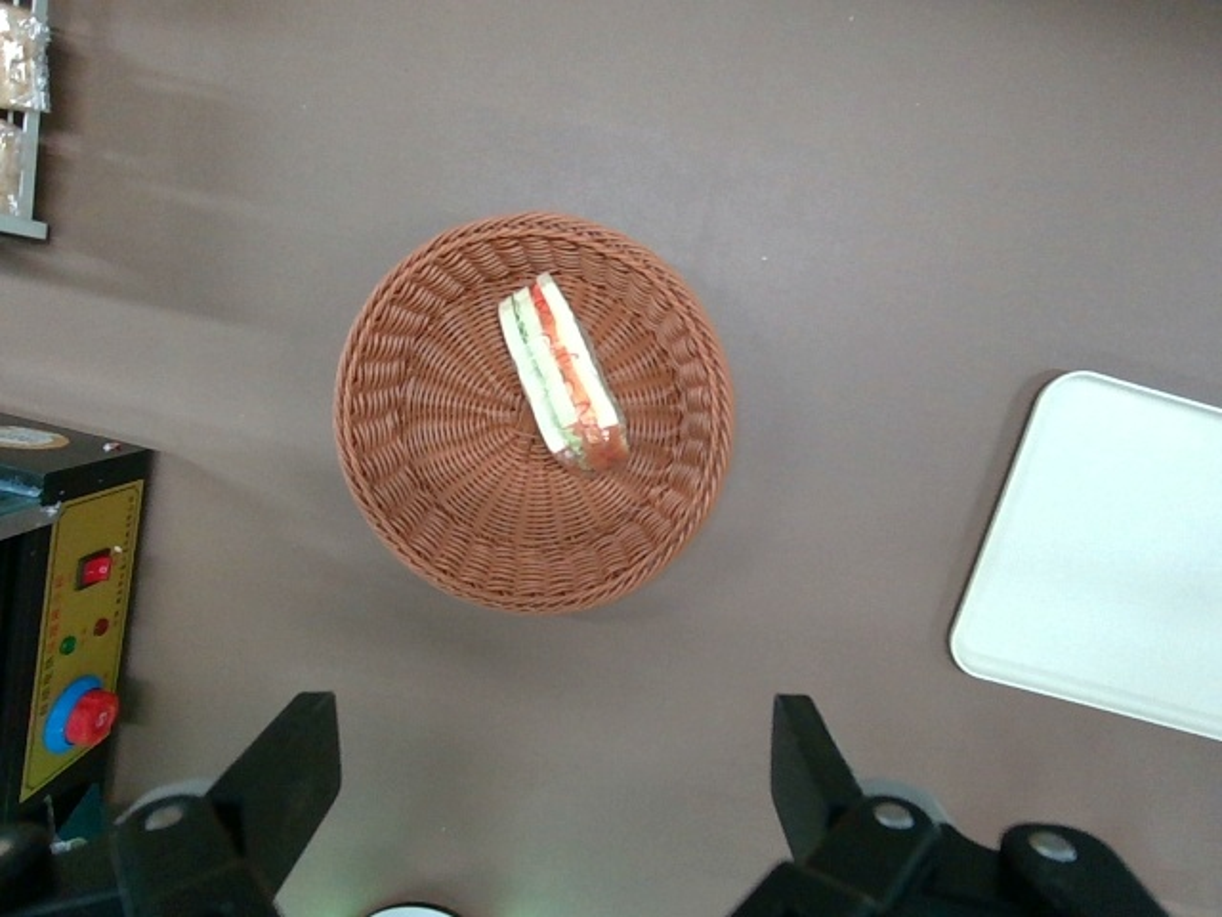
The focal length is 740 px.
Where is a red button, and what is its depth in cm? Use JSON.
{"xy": [94, 570], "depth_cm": 55.9}
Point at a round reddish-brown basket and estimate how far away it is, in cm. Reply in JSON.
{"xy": [430, 447], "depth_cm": 58.9}
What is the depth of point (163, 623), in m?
0.628
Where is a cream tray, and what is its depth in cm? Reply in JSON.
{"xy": [1119, 556], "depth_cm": 61.2}
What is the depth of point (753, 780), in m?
0.650
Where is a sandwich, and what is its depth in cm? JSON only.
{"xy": [560, 373], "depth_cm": 48.8}
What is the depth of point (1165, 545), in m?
0.611
